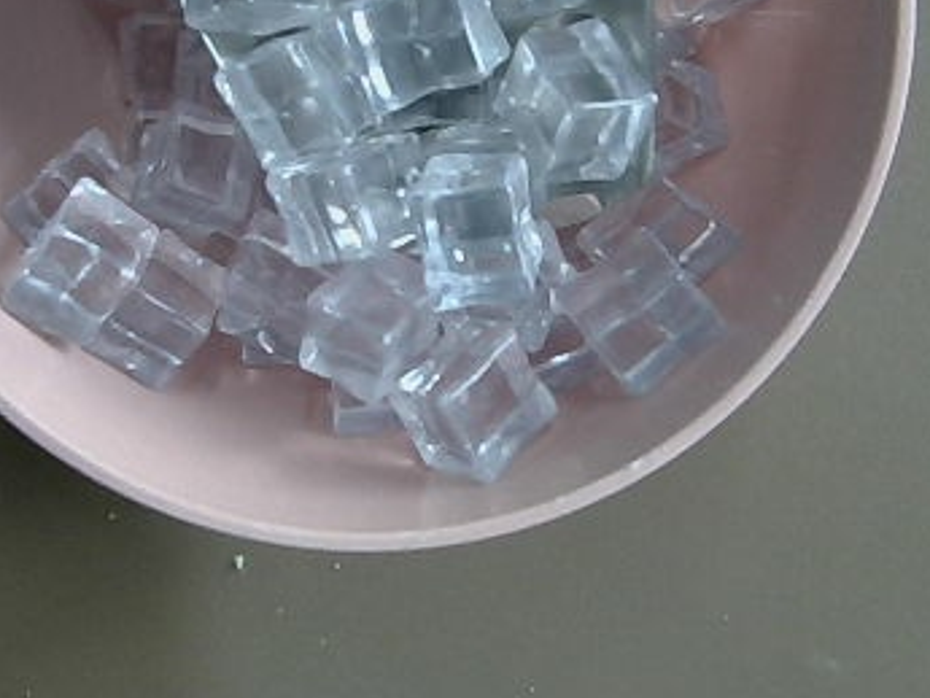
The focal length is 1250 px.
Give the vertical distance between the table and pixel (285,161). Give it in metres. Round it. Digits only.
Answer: 0.08
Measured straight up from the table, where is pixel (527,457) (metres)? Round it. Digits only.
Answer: 0.08
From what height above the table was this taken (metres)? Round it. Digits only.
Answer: 0.32
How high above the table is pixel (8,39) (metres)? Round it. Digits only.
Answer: 0.04
